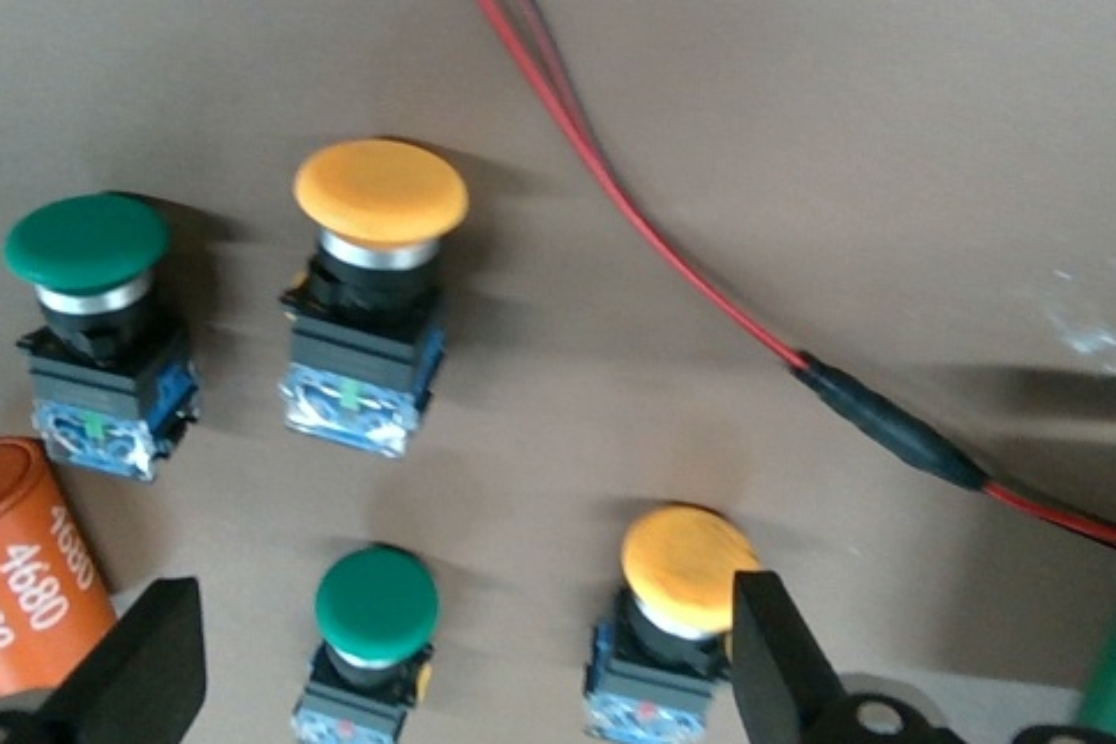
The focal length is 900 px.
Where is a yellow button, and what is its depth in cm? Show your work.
Position in the image: (375, 192)
Edges: (296, 194), (465, 194)
Span in pixels = 465 - 296 = 169 px
True span ≈ 3.9 cm
Distance = focal length · true span / span in pixels = 900 · 3.9 / 169 = 20.8 cm
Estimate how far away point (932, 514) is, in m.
0.249
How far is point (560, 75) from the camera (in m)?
0.208
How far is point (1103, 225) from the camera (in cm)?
20.2
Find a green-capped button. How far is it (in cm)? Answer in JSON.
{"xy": [88, 243], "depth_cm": 22.9}
